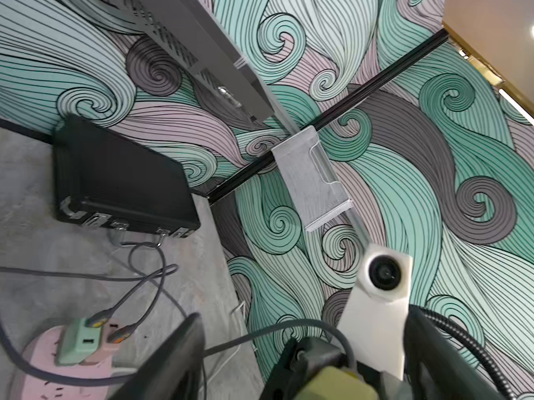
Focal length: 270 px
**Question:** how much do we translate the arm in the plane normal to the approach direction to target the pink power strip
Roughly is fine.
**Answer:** left: 318 mm / down: 254 mm

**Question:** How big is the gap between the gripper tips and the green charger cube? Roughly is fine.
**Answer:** 391 mm

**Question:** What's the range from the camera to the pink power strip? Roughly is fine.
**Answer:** 303 mm

